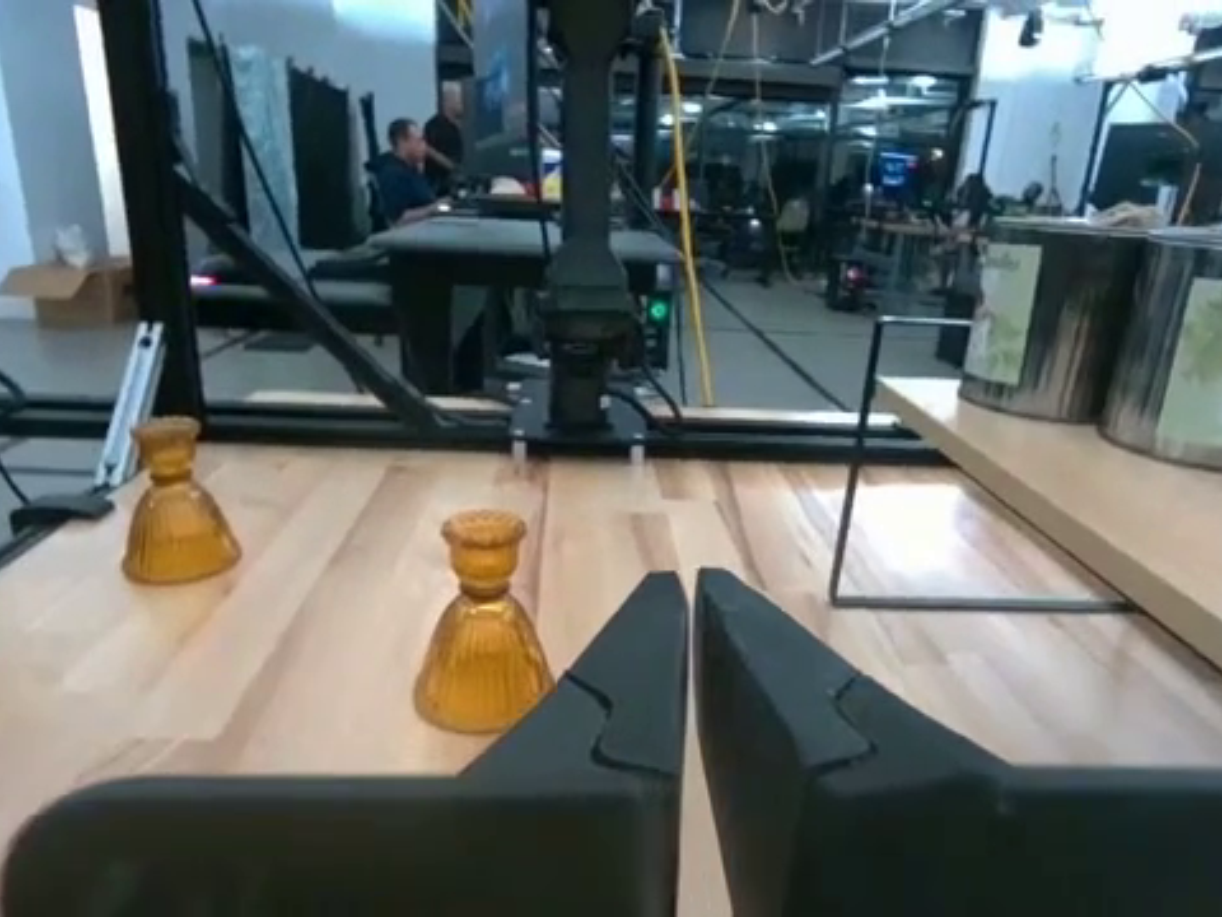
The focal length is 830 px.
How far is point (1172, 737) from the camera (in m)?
0.41
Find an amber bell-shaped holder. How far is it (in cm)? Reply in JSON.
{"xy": [484, 673], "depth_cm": 38.5}
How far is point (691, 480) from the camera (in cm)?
72.1
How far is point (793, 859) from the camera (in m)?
0.07
